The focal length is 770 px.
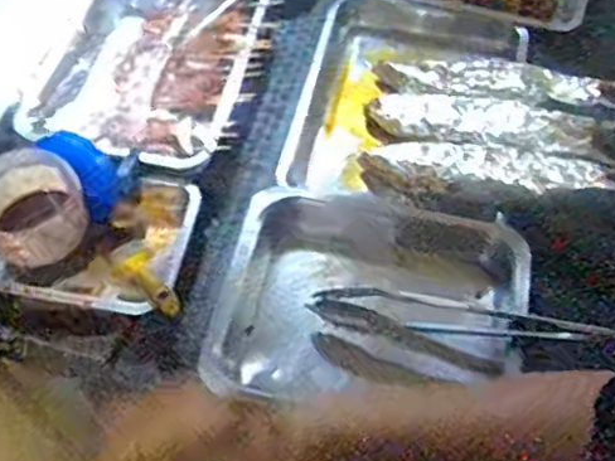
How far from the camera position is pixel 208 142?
3.237 feet

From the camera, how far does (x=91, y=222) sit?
0.943 metres

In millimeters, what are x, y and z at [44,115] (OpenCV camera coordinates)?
(-336, -148, 999)

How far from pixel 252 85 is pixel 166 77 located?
0.381 ft

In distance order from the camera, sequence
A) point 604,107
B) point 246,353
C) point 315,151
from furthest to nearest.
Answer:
point 315,151 > point 604,107 > point 246,353

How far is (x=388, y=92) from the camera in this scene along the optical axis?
1085mm

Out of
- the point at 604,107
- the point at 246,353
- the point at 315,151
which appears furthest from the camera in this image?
the point at 315,151

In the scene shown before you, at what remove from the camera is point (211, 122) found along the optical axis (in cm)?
100.1

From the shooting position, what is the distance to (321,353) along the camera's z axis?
893 millimetres

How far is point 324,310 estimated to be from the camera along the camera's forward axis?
0.914 meters

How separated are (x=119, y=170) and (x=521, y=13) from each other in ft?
2.073

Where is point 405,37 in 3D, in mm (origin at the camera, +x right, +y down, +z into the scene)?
(147, -290, 1146)

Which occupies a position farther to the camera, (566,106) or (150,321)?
(566,106)

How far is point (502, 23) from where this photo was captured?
1129 millimetres

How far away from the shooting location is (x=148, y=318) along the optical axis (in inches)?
35.09

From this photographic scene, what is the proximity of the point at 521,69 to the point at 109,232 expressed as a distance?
57.6cm

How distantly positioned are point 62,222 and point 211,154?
196 millimetres

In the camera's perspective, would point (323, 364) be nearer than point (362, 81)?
Yes

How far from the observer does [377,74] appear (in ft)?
3.617

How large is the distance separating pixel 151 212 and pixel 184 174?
6.5 centimetres

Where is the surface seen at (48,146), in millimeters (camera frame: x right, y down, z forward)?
(-306, -100, 925)

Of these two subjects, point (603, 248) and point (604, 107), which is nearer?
point (603, 248)

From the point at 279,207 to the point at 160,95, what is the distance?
0.237 meters
